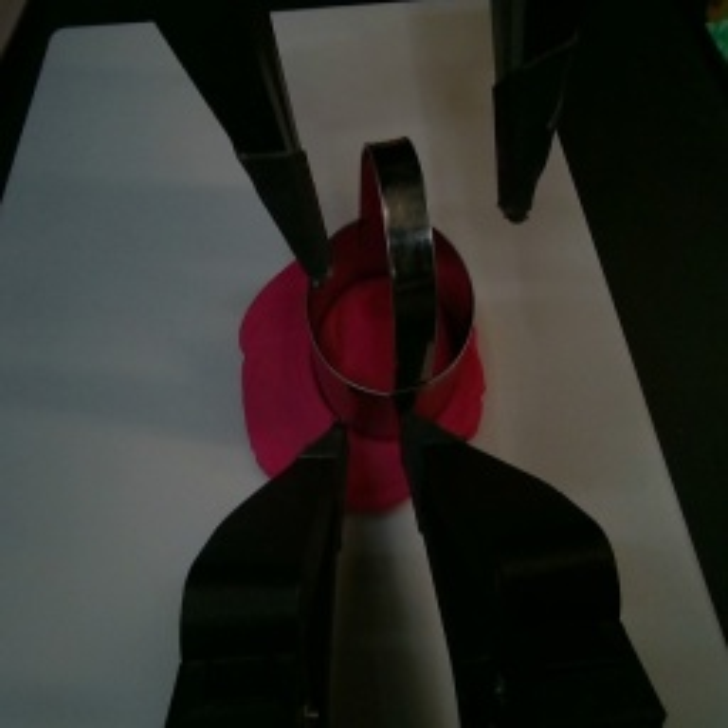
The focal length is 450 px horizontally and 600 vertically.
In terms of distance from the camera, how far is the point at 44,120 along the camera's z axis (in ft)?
0.762

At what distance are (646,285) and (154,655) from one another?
220mm

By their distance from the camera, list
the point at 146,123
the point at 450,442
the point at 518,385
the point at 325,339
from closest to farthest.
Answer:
the point at 450,442, the point at 325,339, the point at 518,385, the point at 146,123

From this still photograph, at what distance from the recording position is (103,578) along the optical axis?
0.151m

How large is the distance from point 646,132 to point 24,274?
12.05 inches

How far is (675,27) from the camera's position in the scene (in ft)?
0.848

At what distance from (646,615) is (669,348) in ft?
0.274

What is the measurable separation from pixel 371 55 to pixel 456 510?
0.221 metres

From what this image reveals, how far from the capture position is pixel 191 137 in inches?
8.95

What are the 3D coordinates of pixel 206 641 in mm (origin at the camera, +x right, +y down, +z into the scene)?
(-25, 33, 69)

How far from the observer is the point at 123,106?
0.236 m

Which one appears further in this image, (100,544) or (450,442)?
(100,544)

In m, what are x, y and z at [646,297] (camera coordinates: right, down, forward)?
(0.122, -0.022, 0.191)

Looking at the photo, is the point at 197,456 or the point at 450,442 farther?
the point at 197,456

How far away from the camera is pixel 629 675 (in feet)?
0.215

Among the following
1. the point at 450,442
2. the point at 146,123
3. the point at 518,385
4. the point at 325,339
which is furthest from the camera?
the point at 146,123

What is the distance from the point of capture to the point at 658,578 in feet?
0.488

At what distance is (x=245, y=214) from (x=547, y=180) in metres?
0.145

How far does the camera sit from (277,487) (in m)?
0.099

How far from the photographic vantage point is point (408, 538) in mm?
153

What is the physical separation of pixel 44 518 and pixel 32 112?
0.569 ft

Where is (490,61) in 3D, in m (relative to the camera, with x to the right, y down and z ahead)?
(0.071, -0.127, 0.246)

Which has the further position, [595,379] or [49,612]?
[595,379]
